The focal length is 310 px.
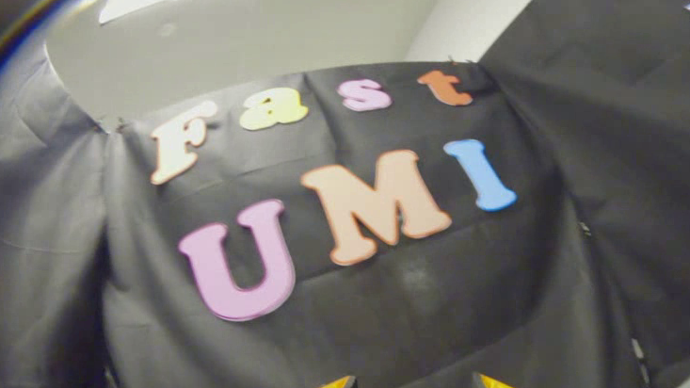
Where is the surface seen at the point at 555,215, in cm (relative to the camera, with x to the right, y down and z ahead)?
(68.9, 4.9, 85.0)

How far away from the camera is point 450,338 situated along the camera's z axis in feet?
1.965

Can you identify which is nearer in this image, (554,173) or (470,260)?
(470,260)

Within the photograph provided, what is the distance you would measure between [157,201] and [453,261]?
890 millimetres

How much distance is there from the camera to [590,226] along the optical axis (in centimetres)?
86.2

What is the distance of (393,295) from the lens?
2.162 ft

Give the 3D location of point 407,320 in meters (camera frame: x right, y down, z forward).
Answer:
(0.132, 0.323, 0.624)

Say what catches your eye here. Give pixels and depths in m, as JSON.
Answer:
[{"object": "side cloth panel", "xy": [655, 191], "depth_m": 0.635}, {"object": "booth wall", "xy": [410, 304], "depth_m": 0.646}]

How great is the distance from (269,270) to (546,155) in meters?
1.089

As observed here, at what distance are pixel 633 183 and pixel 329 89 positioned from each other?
3.711 ft

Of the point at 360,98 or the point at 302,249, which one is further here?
the point at 360,98

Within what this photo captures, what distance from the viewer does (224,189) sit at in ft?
2.714

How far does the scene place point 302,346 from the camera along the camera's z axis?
0.596 m

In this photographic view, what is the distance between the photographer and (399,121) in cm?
100.6

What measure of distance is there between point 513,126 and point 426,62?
54.4 cm

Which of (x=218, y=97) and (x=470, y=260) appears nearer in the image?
(x=470, y=260)

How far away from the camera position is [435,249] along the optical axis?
732mm

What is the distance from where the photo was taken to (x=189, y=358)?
0.562 meters
